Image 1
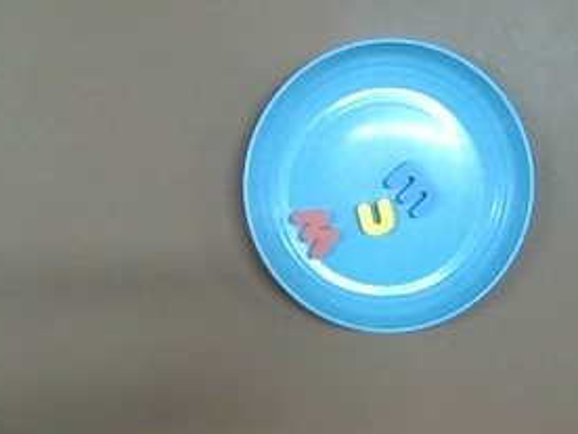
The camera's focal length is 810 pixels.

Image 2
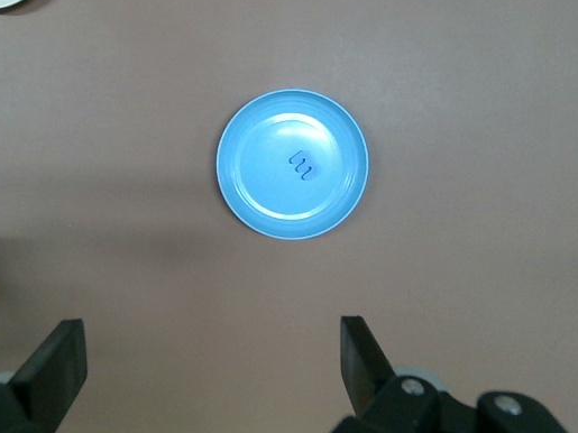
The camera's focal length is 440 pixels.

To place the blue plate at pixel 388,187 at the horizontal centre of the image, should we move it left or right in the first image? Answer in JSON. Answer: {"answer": "left"}
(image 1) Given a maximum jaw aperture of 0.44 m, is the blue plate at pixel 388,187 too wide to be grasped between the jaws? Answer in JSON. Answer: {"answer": false}
